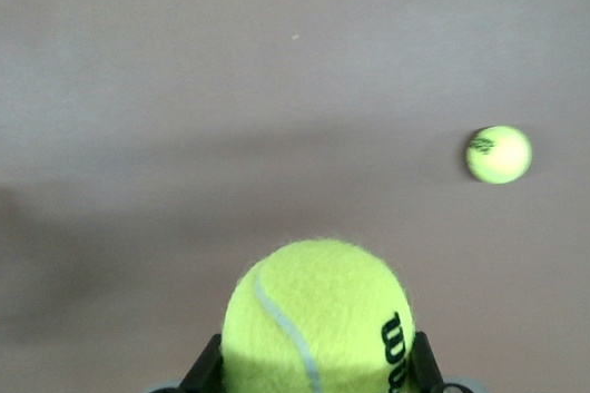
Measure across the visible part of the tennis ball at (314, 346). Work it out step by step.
Real span ≈ 5.6 cm
Endpoints: (223, 334), (407, 360)
Apparent span = √((407 - 223)² + (360 - 334)²) = 186 px
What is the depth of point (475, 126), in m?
0.533
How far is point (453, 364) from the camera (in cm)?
60.9
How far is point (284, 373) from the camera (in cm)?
11.5
